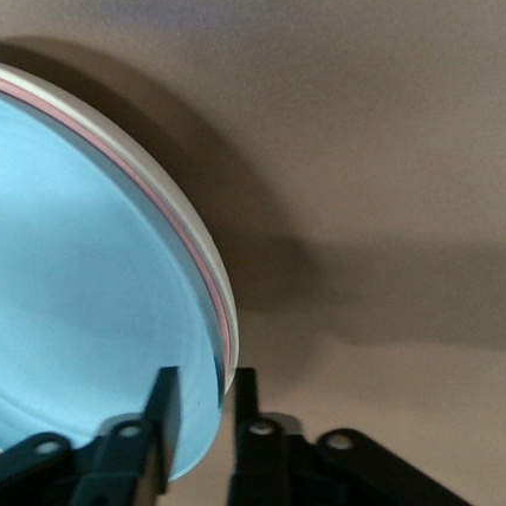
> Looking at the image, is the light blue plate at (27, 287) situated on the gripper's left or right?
left
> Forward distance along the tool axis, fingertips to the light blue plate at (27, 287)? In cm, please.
5.0
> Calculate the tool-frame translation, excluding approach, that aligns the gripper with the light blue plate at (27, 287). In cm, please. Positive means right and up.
(-8.5, 2.5)
